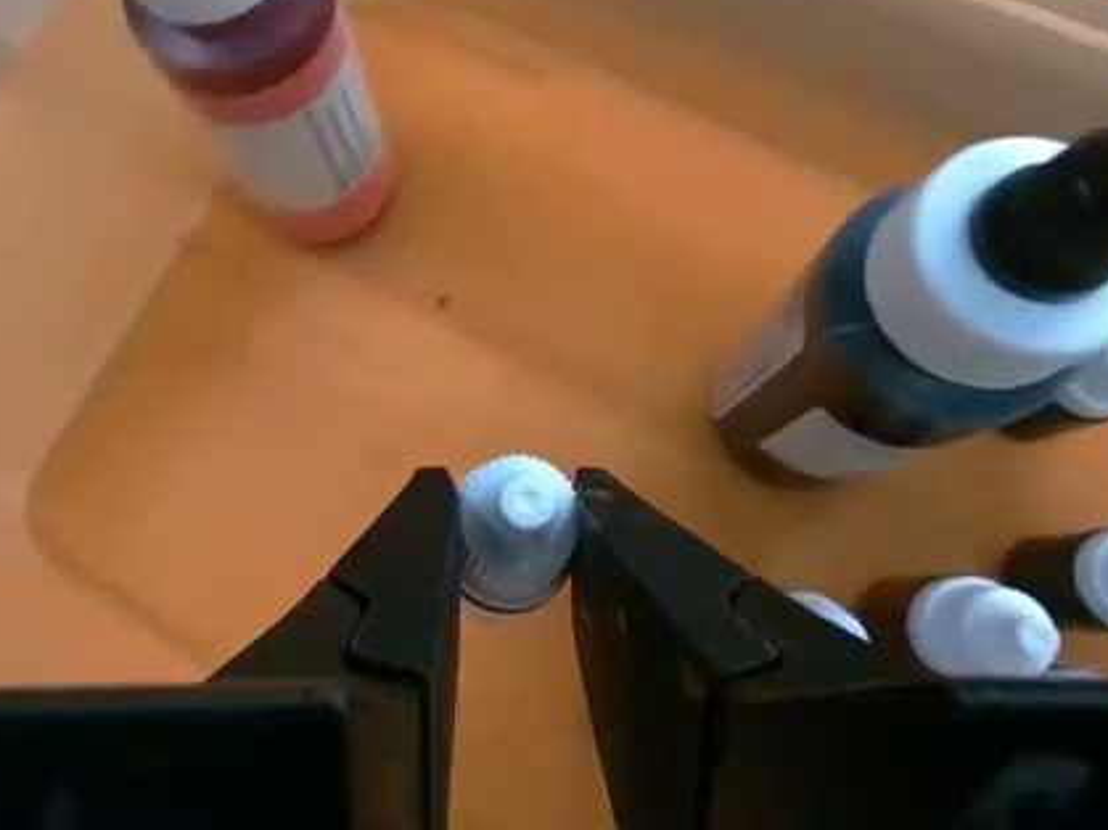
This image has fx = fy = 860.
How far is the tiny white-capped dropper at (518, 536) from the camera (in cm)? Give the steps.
True span ≈ 1.9 cm
Endpoints: (518, 455), (518, 611)
Apparent span = 611 − 455 = 156 px
Distance = focal length × true span ÷ apparent span = 860 × 1.9 ÷ 156 = 10.5 cm
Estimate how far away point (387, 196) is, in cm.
20.1
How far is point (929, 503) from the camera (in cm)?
17.7
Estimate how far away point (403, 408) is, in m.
0.194
